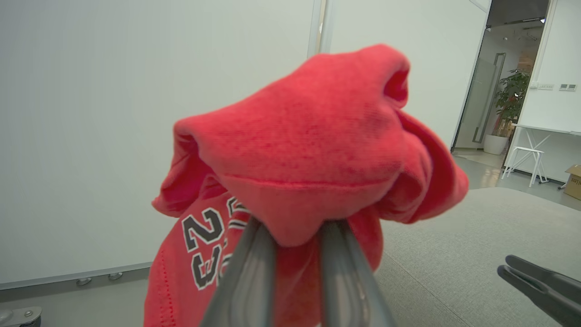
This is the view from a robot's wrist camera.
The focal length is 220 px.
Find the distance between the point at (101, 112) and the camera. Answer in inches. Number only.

21.3

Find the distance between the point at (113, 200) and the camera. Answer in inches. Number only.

23.8

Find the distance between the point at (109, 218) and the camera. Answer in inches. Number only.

24.1

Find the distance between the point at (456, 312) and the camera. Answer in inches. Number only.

14.2

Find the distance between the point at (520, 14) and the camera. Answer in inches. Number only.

130.9

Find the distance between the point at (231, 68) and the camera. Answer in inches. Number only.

25.7

